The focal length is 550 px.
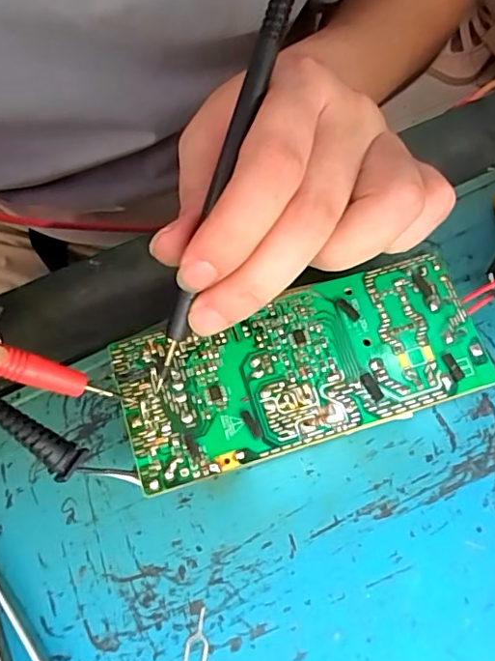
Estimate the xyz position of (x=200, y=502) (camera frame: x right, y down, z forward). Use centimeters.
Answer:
(-1.8, 6.4, 20.5)

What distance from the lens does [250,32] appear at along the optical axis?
289 mm

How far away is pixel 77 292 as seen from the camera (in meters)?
0.23

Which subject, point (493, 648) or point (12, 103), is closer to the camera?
point (493, 648)

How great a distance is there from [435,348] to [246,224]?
0.09 metres

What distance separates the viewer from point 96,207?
385mm

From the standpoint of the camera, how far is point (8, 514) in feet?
0.66

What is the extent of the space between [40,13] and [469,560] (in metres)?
0.30

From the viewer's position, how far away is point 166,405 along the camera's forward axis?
0.19 m

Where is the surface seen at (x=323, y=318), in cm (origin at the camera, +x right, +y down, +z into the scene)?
(2.9, -0.5, 20.6)

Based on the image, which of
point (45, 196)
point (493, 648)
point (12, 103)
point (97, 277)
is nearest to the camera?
point (493, 648)

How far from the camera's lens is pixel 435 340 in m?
0.20

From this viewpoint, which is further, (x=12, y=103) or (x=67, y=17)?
(x=12, y=103)

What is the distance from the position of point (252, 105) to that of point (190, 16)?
0.14 meters

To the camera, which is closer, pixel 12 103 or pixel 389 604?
pixel 389 604

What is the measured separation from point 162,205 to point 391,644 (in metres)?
0.30

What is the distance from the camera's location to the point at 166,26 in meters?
0.27

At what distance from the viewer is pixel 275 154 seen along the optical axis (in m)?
0.16

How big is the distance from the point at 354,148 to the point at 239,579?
15.4cm

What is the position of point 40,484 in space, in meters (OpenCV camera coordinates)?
(-0.078, 0.058, 0.206)

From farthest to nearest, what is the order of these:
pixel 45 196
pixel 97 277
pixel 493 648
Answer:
pixel 45 196 → pixel 97 277 → pixel 493 648

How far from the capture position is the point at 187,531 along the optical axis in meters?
0.20

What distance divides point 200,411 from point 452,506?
10.1cm
